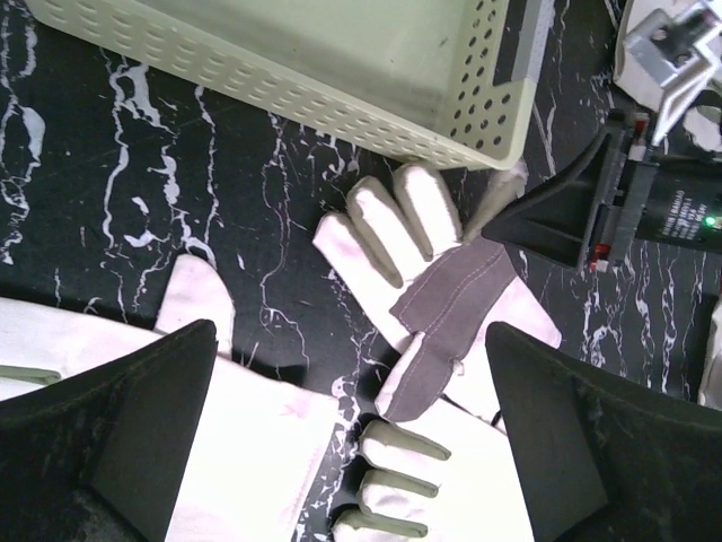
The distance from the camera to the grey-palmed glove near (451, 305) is 36.4 centimeters.
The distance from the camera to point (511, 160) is 28.9 centimeters.
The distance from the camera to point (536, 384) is 11.0 centimeters.
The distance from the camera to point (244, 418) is 28.5 centimeters.
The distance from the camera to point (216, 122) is 28.0 centimeters.
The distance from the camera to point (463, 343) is 37.4 centimeters.
